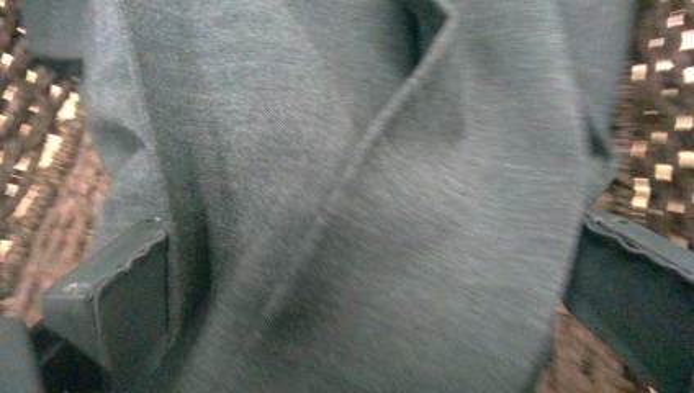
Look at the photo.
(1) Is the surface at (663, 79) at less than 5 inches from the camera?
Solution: no
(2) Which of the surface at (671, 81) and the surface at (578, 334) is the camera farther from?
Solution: the surface at (671, 81)
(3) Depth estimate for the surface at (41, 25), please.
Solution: 6.0 inches
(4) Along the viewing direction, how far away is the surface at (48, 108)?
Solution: 6.5 inches
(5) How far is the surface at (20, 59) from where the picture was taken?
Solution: 5.9 inches
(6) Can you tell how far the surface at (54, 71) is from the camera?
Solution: 6.4 inches
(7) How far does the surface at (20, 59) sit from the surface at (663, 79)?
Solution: 10.9 inches
